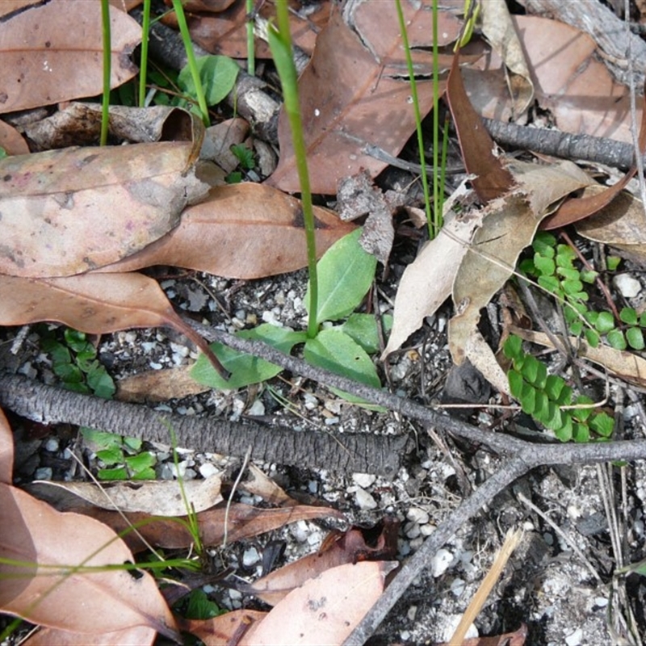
What's the depth to the point at (349, 142), in centimeters? A rough figure will do. Just the number.
40
Depth reading at the decaying leaf fragment at (504, 253), in centimeters? A rough figure will do. Just the number.
38
Give me the depth of the point at (28, 134). In centimeters, please. A rough figure will do. Just the number.
39
distance from the decaying leaf fragment at (504, 253) to the reddish brown leaf at (208, 523), in centimeters? A rough figure will do. Just the number.
12
For the point at (550, 76) and the reddish brown leaf at (208, 523), whose distance to the camera is larger?
point at (550, 76)
The pale dried leaf at (240, 236) — depth, in centimeters? A rough figure will do. Just the number.
38
